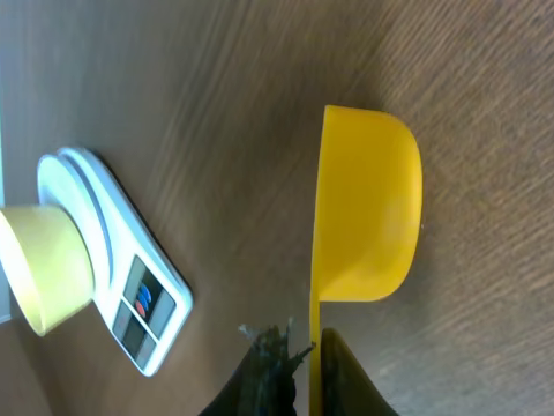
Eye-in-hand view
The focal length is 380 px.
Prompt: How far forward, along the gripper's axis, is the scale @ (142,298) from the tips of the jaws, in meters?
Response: About 0.185m, forward only.

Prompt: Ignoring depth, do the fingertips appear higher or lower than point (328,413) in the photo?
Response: The fingertips are higher in the photo.

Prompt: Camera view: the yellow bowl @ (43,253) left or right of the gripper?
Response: Left, that's it.

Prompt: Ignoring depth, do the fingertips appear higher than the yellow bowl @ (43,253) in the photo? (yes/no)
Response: No.

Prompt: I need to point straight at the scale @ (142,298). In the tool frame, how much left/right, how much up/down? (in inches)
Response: The sideways and vertical offset from the gripper's axis to the scale @ (142,298) is 5.4in left and 5.2in down.

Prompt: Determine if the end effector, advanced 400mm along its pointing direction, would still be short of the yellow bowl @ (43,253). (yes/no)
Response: No

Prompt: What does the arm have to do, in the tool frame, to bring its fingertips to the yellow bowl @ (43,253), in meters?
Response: It's 0.207m left, 0.085m down and 0.180m forward in the gripper's frame.

